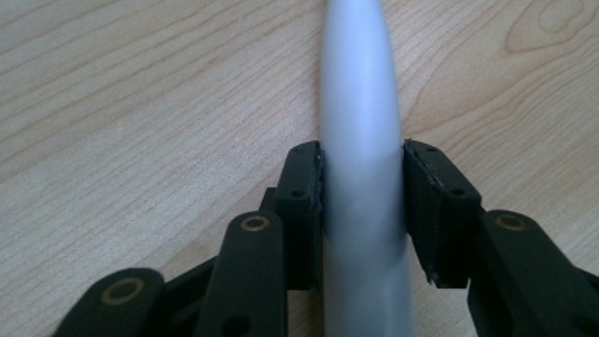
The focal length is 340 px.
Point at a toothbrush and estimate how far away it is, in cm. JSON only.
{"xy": [365, 261], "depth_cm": 8.3}
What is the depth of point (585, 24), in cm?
14.0
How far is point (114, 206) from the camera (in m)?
0.103
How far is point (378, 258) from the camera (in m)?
0.083
